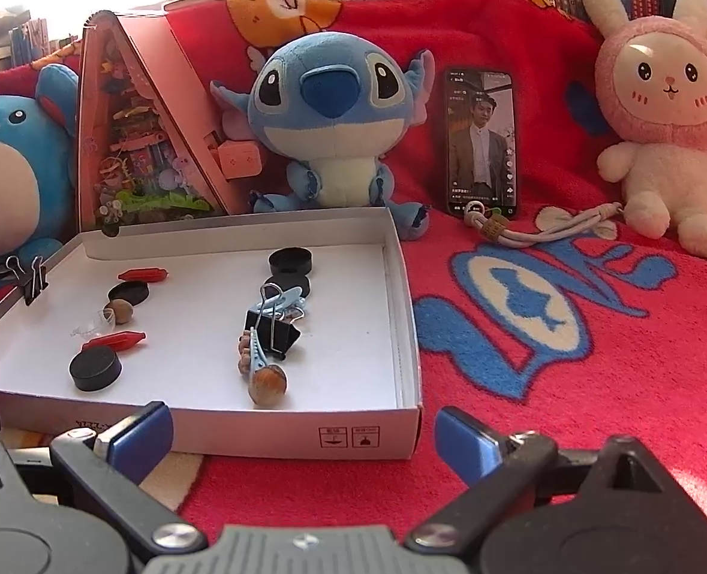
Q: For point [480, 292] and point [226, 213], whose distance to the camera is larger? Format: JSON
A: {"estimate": "point [226, 213]"}
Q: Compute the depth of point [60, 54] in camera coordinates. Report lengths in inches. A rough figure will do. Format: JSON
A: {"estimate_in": 15}
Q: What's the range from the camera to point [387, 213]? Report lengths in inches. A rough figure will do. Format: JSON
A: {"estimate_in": 15}
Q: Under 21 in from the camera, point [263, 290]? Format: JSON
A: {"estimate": true}
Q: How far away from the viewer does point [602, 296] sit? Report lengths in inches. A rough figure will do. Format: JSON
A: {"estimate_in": 12}
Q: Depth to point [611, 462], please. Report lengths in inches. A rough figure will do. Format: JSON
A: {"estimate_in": 3}
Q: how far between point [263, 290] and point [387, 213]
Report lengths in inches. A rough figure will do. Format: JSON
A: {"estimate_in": 5}
